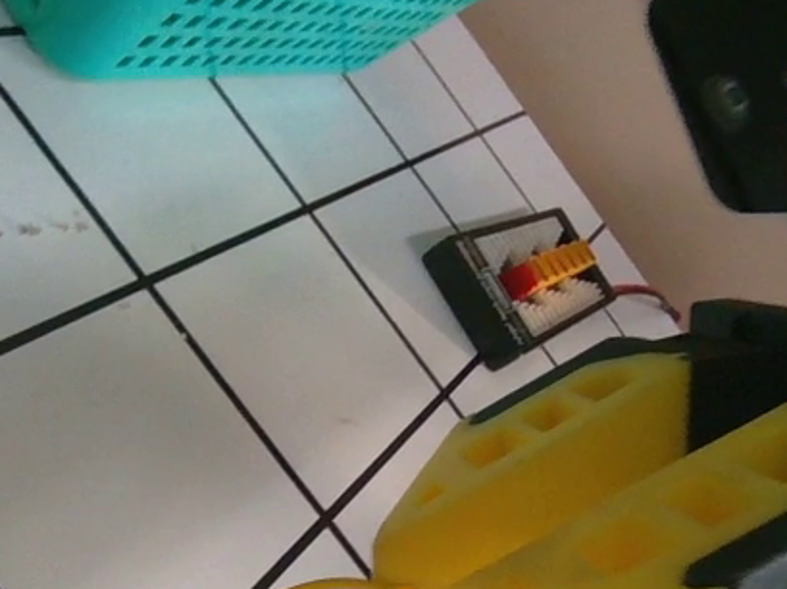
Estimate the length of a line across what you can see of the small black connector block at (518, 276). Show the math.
Actual size ≈ 6.7 cm
Opposite edges: (488, 225), (554, 336)
Size in the image = √((554 - 488)² + (336 - 225)²) = 129 px
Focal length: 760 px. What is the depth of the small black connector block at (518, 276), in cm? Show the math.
Distance from the camera = focal length × actual size / size in the image = 760 × 6.7 / 129 = 39.5 cm
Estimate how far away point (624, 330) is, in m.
0.50
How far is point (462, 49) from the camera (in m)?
0.52
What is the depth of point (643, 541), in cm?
9.4
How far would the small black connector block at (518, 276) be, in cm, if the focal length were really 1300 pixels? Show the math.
Distance from the camera = focal length × actual size / size in the image = 1300 × 6.7 / 129 = 67.5 cm
